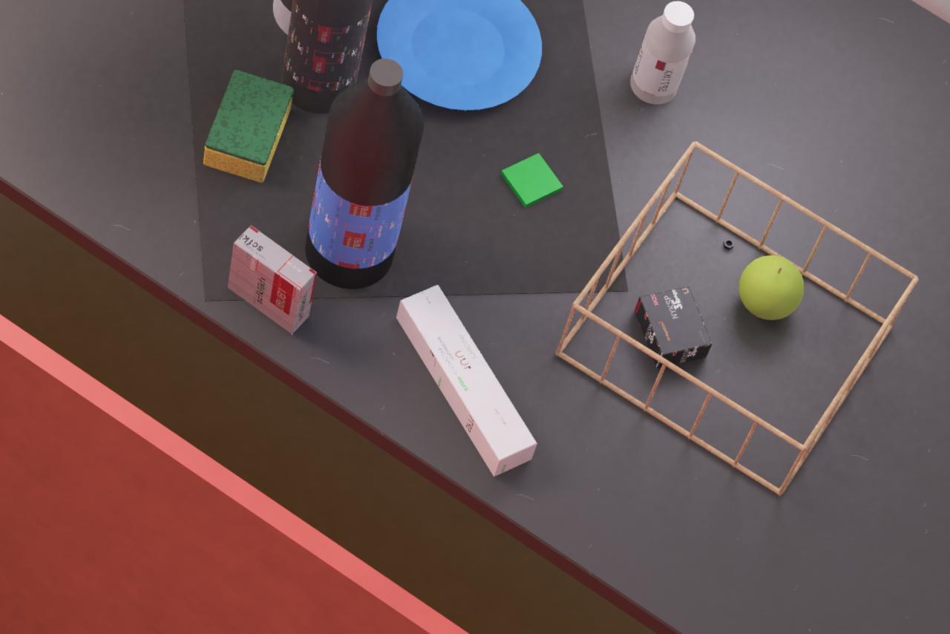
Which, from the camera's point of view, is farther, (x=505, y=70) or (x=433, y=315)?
(x=505, y=70)

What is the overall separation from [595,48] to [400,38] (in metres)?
0.208

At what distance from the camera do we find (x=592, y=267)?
279.6cm

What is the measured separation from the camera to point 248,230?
2658 mm

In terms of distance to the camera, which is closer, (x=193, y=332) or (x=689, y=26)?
(x=689, y=26)

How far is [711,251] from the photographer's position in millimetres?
2828

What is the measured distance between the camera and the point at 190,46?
9.373ft

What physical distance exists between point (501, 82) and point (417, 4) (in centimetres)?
12.5

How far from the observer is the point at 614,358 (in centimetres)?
275.0

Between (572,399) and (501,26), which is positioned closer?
(572,399)

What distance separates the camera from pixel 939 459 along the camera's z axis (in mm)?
2747

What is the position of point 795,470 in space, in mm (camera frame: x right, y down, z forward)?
(311, 148, 2711)

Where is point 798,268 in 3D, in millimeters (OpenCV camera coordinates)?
(326, -49, 2826)

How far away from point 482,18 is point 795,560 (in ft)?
2.196

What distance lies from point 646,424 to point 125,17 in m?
0.682

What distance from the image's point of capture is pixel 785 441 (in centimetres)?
273.2

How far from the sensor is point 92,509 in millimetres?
2609
